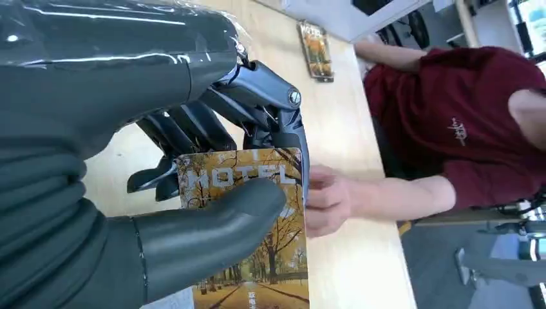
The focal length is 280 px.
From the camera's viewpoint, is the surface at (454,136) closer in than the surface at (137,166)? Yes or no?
No
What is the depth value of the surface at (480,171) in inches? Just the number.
19.9
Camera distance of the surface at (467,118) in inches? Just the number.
21.7
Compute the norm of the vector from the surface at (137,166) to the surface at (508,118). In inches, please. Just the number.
24.9
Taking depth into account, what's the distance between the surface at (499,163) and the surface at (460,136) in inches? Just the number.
3.2
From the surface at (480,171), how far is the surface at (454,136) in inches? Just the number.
3.6
